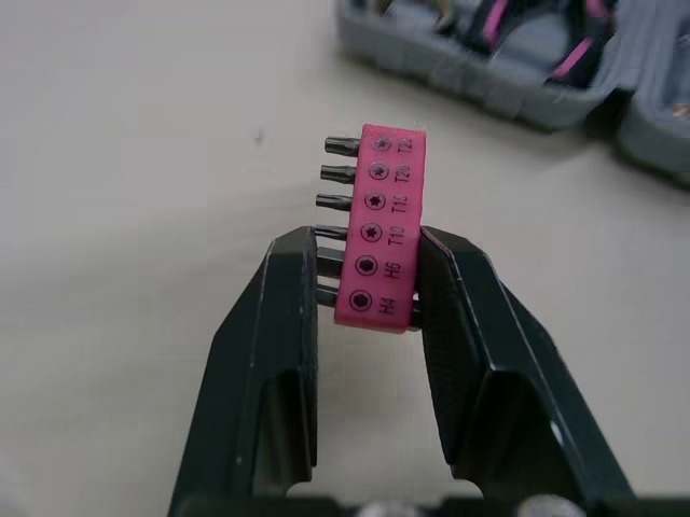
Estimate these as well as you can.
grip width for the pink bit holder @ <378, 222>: 1.6 centimeters
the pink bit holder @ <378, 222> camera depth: 9.6 centimeters
